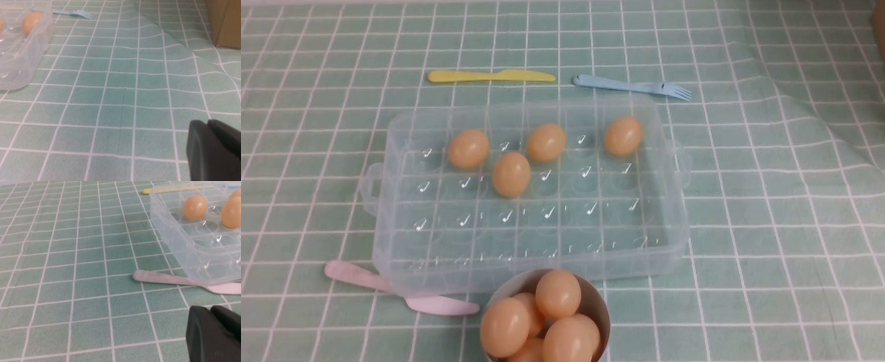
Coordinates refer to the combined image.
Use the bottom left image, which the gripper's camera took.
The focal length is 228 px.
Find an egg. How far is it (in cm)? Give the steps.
Pixel: (195, 206)
Opposite edges: (195, 194), (195, 220)
Size in the image = 220 - 194 = 26 px
True size ≈ 4.7 cm
Distance = focal length · true size / size in the image = 228 · 4.7 / 26 = 41.2 cm
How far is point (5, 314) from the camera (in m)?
0.292
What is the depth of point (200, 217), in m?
0.424
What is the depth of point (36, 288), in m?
0.326
